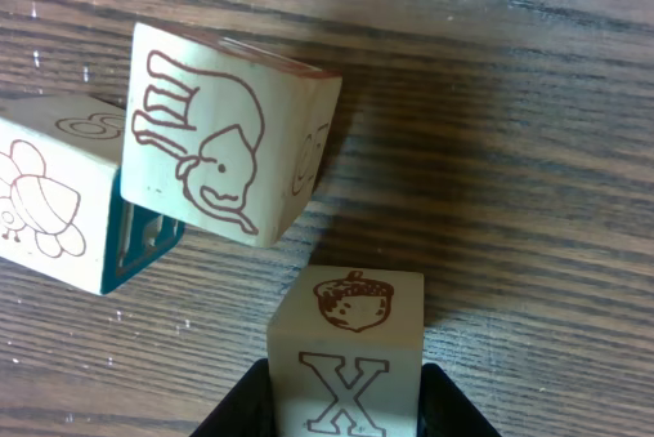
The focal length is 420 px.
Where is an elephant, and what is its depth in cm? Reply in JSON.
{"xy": [229, 135], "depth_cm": 6.7}
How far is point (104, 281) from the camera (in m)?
0.083
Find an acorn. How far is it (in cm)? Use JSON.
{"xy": [355, 303], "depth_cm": 9.0}
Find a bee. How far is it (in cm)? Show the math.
Location: (39, 194)
Edge pixels: (30, 143), (42, 252)
Span in pixels = √((42 − 30)² + (252 − 143)²) = 110 px
Real span ≈ 2.1 cm
Distance from the camera = focal length × real span / span in pixels = 420 × 2.1 / 110 = 8.0 cm
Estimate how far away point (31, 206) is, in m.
0.078
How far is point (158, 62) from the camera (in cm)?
6.5
